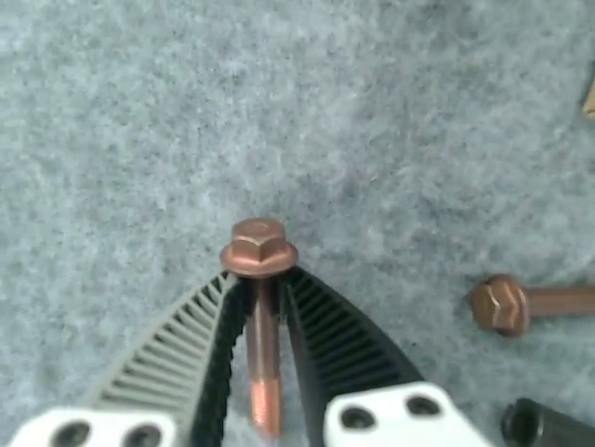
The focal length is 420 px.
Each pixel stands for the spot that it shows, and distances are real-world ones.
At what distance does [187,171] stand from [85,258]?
44 mm

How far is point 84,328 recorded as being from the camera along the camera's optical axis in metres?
0.139

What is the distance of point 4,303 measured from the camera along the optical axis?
0.454 feet

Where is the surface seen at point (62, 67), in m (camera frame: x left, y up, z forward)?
(0.076, 0.051, 0.137)

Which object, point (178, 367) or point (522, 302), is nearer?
point (178, 367)

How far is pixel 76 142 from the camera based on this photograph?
13.7 centimetres

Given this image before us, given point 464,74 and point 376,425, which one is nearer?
point 376,425

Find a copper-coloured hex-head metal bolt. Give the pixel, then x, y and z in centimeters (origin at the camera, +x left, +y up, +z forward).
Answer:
(259, 250), at (0.9, -0.6, 10.4)

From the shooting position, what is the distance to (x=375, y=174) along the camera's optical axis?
13.9 cm

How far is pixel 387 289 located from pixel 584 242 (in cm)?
6.7

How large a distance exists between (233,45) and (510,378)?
143 mm

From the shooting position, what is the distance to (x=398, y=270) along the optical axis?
139 mm

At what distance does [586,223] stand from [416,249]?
57 mm

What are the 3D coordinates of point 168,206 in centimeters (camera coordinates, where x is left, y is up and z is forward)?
(4.2, 0.6, 13.8)

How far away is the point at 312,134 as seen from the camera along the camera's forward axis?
0.138m

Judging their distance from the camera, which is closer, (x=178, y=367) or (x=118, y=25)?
(x=178, y=367)

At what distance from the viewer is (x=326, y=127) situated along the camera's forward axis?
0.138 metres

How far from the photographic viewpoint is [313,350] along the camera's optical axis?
3.52 inches
